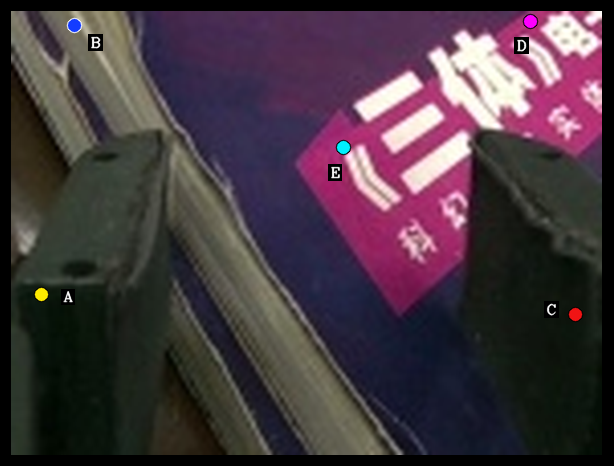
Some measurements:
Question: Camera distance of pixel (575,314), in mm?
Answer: Approx. 72mm

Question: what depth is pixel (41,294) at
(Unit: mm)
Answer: Approx. 69mm

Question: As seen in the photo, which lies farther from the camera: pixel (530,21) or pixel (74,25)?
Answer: Pixel (530,21)

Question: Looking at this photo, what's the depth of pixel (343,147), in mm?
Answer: Approx. 104mm

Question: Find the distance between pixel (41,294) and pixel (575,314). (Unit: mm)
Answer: Approx. 42mm

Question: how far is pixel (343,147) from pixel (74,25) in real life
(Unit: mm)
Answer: Approx. 35mm

